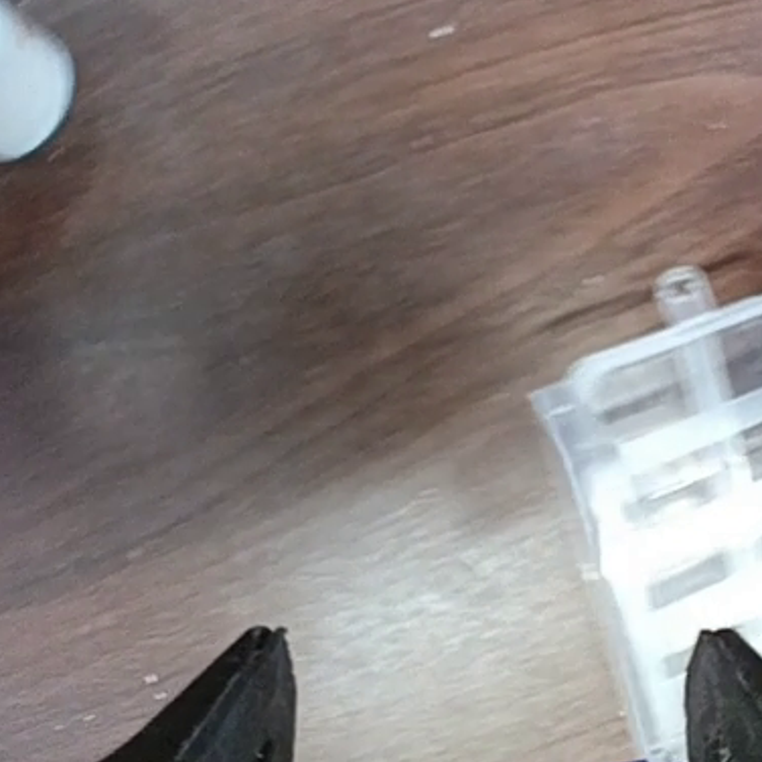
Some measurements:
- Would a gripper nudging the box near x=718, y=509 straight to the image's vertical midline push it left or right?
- Left.
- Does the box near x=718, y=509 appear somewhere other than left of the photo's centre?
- Yes.
